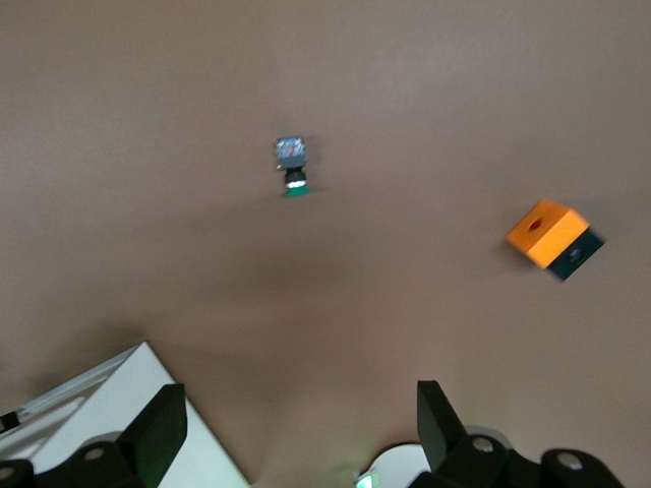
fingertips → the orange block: 43.8 cm.
